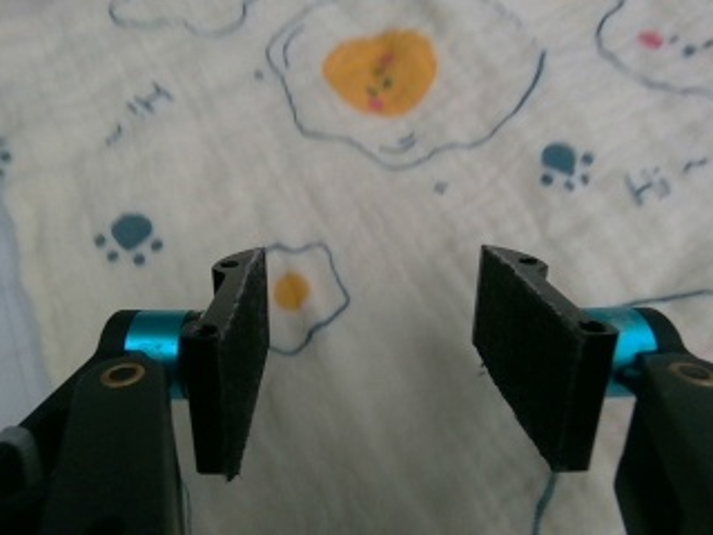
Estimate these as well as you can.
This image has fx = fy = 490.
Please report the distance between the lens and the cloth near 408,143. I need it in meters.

approximately 0.147 m

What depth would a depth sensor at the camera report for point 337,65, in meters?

approximately 0.161 m

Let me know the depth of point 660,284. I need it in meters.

approximately 0.127 m

